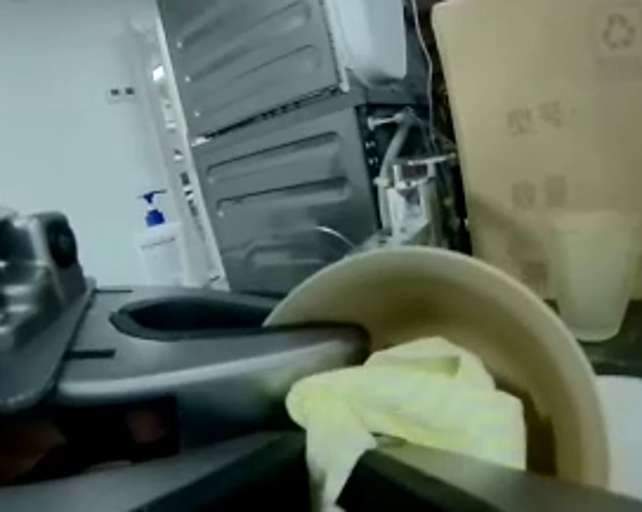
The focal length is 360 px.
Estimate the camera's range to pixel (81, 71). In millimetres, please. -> Its depth is about 1827 millimetres.
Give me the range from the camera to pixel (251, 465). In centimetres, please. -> The depth is 7.8 centimetres.
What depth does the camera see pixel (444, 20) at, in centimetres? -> About 30.1 centimetres.
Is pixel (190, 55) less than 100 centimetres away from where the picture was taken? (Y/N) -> Y
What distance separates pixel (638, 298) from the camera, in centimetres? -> Somewhere near 29.3 centimetres.
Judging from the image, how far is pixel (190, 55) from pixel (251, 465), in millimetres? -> That's roughly 945 millimetres.
